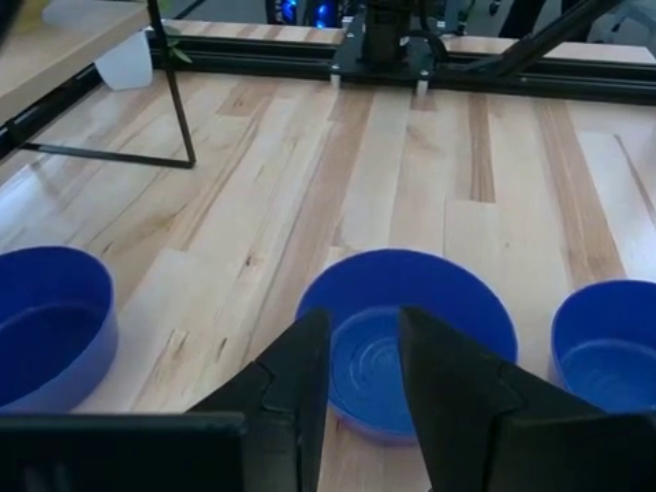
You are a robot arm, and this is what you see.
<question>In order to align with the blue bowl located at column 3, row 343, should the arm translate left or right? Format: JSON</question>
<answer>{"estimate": "left"}</answer>
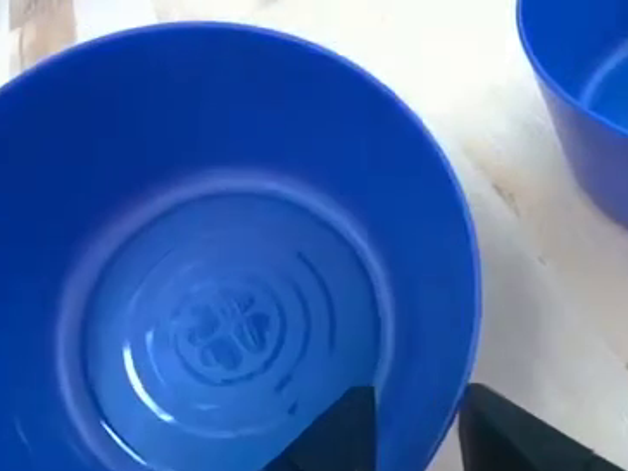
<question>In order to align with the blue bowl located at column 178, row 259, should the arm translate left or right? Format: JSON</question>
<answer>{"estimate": "left"}</answer>
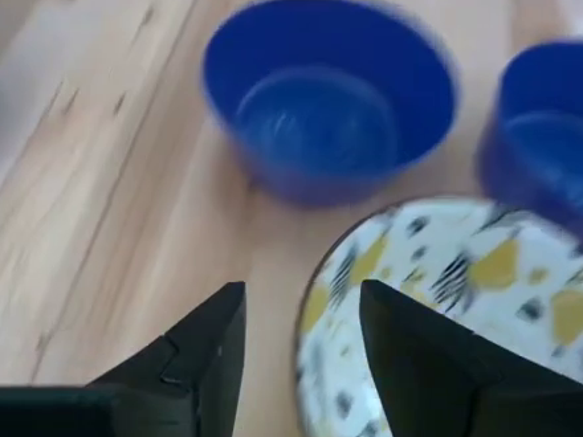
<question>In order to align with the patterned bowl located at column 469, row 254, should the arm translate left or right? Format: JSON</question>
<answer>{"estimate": "right"}</answer>
